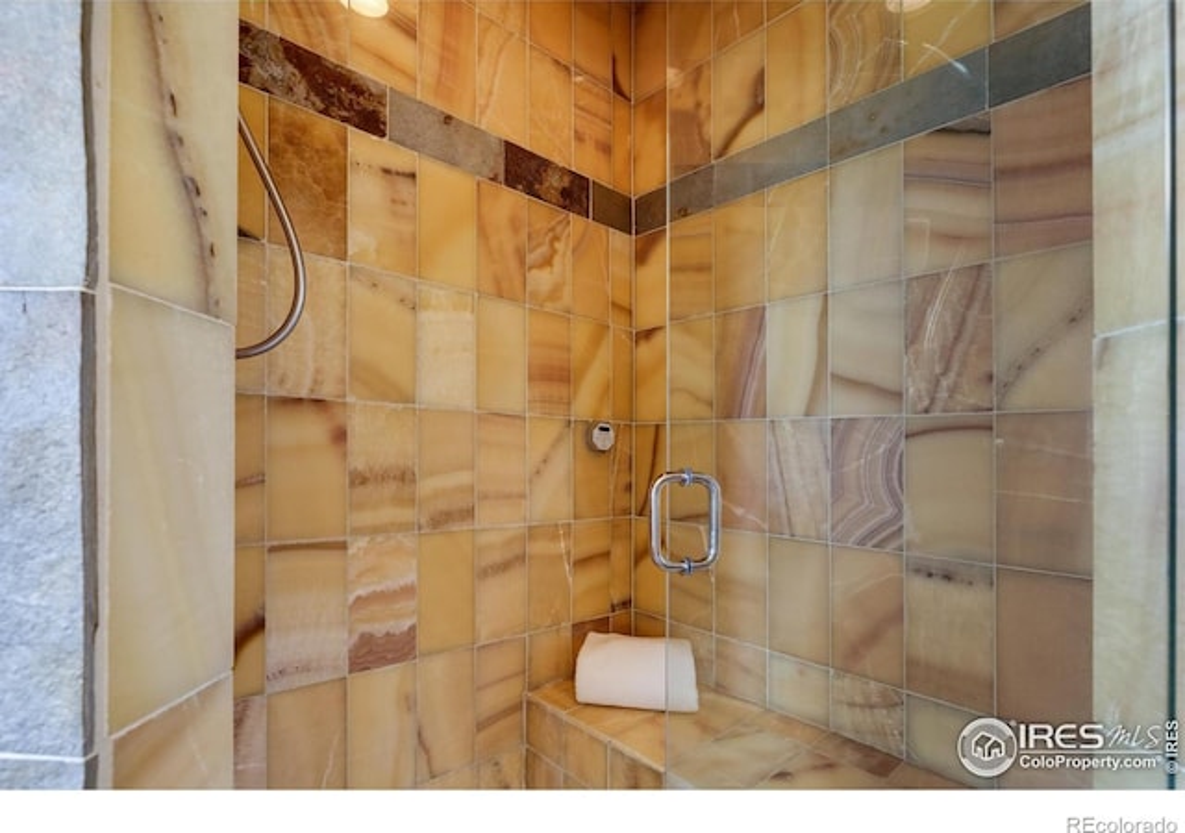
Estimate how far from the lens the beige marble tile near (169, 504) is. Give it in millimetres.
530

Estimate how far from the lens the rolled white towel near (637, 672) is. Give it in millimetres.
1498

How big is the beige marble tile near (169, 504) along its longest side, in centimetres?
32.6

